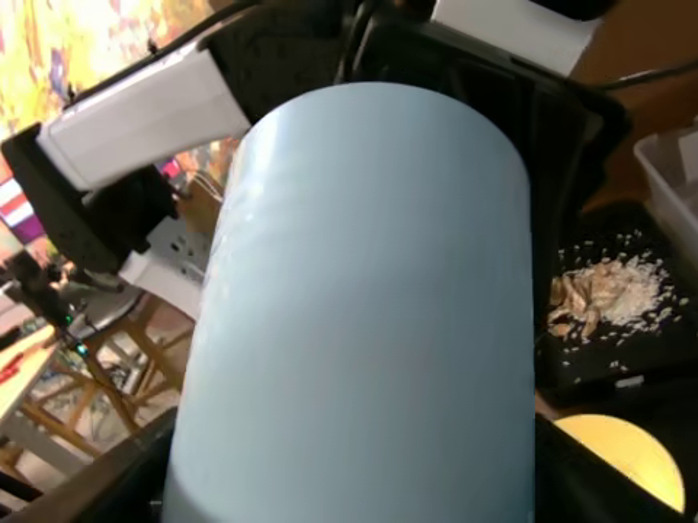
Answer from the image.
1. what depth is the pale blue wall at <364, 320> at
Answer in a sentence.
The camera depth at the pale blue wall at <364, 320> is 2.7 inches.
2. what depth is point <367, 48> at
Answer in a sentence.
The depth of point <367, 48> is 5.6 inches.
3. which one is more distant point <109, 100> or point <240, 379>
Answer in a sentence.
Of point <109, 100> and point <240, 379>, the one with the larger depth is point <109, 100>.
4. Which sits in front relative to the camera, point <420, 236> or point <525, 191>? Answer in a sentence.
Of point <525, 191> and point <420, 236>, the one nearer the lens is point <420, 236>.
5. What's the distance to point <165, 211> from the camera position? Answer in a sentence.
Relative to the camera, point <165, 211> sits at a depth of 16.8 inches.
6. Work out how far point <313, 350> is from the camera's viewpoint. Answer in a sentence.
The photo places point <313, 350> at a depth of 2.7 inches.
